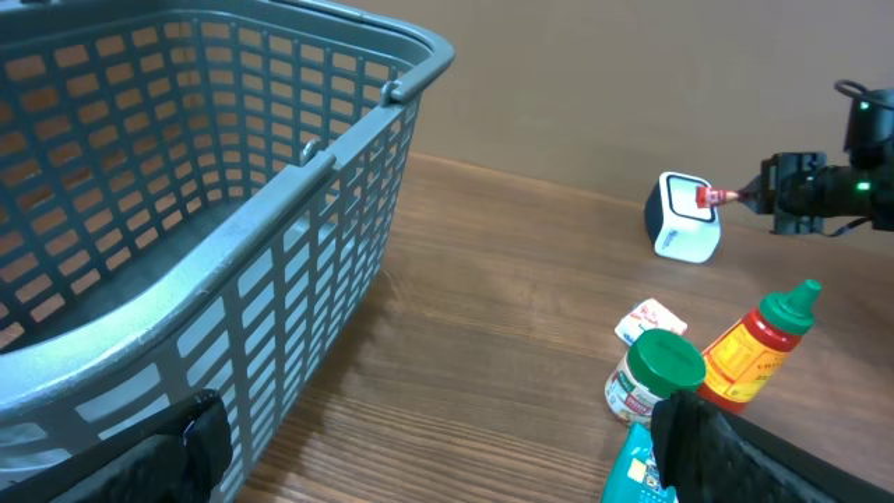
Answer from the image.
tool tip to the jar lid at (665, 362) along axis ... 26.0 cm
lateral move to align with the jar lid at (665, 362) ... right by 20.1 cm
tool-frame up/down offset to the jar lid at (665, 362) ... down by 20.2 cm
